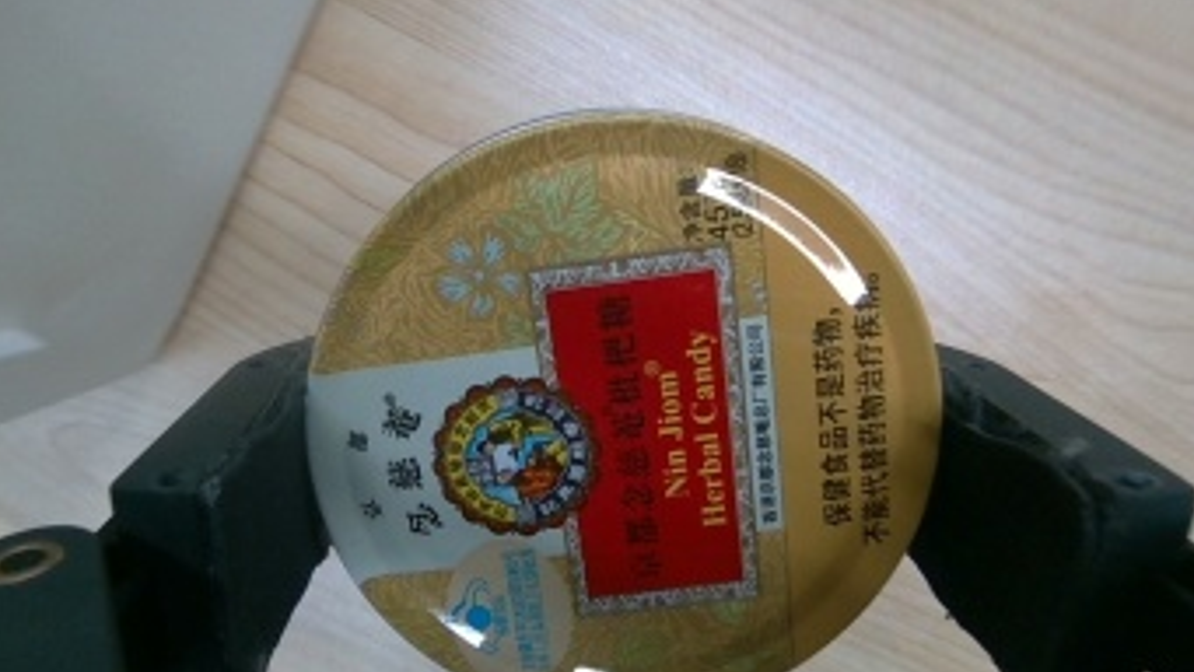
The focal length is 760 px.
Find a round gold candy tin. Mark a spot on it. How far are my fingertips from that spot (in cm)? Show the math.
Where the fingertips would meet: at (604, 401), depth ≈ 11.2 cm
Round gold candy tin: at (625, 404), depth ≈ 7.8 cm
Forward = object depth − fingertip depth = 7.8 − 11.2 = -3.4 cm
Right of the fingertips ≈ -0.1 cm
Down from the fingertips ≈ -0.2 cm
Straight-line distance = √(forward² + right² + down²) = √((-3.4)² + (-0.1)² + (-0.2)²) = 3.4 cm
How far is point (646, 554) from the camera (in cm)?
8.1
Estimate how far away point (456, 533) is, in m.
0.082
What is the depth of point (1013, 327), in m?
0.184
